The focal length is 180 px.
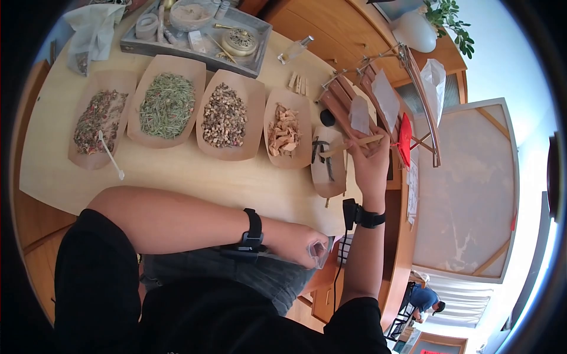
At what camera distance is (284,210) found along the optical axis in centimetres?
40.5

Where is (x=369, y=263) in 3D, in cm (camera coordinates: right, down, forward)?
(18.7, 19.2, 34.0)

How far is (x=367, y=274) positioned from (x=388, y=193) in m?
0.540

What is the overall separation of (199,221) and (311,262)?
211 mm

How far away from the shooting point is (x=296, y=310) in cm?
127.0

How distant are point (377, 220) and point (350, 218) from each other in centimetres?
6.2

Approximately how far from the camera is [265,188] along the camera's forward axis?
1.192ft

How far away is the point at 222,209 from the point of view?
255mm

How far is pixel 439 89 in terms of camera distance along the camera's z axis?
231mm

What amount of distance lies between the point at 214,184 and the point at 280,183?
0.140 metres

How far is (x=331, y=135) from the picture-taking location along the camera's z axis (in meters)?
0.463

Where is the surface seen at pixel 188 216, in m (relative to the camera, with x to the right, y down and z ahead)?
(-0.131, 0.053, 0.216)

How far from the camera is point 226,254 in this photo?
0.927 ft

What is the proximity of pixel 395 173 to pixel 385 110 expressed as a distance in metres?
0.497

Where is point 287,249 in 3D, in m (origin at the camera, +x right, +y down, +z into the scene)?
(0.003, 0.123, 0.291)

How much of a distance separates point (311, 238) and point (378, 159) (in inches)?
8.18

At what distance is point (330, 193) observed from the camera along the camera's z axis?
444 millimetres

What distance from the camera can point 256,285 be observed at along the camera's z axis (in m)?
0.451
